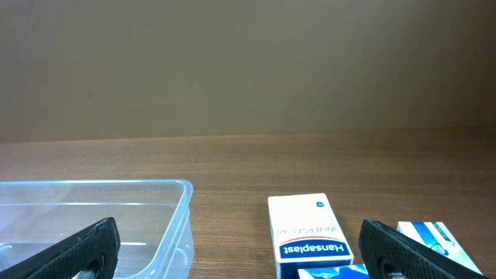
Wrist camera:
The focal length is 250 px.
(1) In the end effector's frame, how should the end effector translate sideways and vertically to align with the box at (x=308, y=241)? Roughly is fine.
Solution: 3 inches right / 6 inches down
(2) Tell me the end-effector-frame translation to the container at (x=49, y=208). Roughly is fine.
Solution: 10 inches left / 6 inches down / 7 inches forward
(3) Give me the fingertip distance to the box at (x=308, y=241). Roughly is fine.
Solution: Approx. 8 inches
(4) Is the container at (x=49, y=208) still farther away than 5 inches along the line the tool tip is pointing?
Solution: Yes
